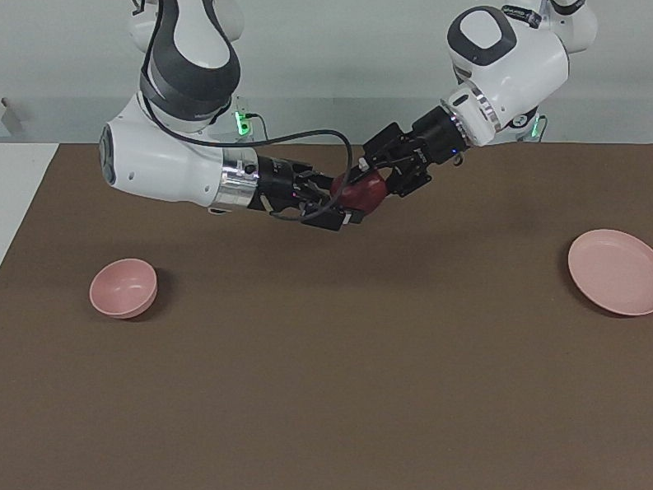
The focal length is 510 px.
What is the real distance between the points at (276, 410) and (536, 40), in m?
0.700
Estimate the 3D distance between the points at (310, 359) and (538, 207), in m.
0.608
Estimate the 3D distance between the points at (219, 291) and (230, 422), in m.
0.258
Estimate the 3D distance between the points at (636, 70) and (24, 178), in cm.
197.7
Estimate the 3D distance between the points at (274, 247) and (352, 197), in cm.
37.2
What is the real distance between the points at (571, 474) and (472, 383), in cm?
20.2
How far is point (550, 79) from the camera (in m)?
0.684
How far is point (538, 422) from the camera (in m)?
0.856
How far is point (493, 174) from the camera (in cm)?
119.4
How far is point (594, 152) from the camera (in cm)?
122.6
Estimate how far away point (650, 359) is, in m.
0.922
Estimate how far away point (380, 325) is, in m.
0.958
